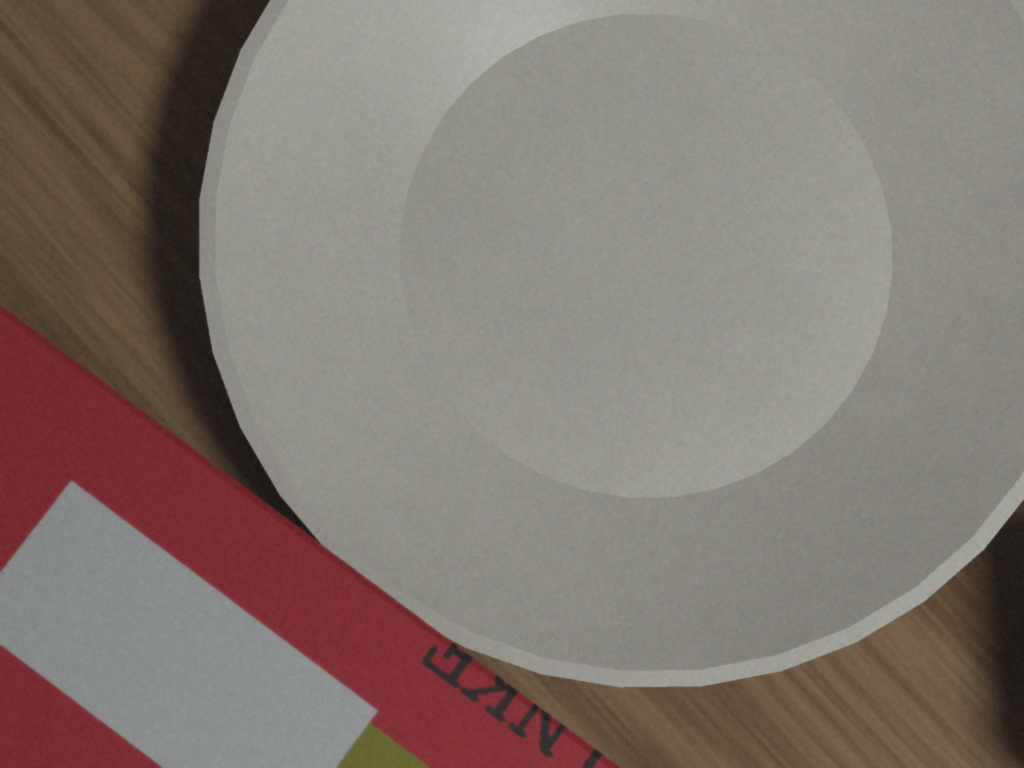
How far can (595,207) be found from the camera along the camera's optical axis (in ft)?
1.780

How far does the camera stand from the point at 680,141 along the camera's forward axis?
54.5 cm

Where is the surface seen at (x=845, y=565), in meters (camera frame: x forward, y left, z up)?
(0.520, -0.062, -0.034)

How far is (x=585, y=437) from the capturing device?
1.759 feet

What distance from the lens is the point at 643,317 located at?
540 millimetres

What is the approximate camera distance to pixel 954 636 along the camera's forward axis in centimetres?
53.5

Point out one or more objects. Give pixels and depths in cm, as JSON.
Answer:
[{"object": "plate", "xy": [630, 312], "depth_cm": 54.0}]

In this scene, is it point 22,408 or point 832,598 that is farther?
point 832,598

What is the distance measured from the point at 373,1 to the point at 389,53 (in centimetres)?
1.1

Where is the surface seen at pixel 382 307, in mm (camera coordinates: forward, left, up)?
(537, 25, 15)

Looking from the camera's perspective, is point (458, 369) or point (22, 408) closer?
point (22, 408)

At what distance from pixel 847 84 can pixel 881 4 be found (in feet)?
0.055

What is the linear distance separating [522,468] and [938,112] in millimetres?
105

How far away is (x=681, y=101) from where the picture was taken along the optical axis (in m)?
0.546

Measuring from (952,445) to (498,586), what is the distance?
0.089 meters

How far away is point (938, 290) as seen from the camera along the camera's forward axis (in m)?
0.537

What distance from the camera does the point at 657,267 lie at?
54.1 cm

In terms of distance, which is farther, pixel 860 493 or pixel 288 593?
pixel 860 493
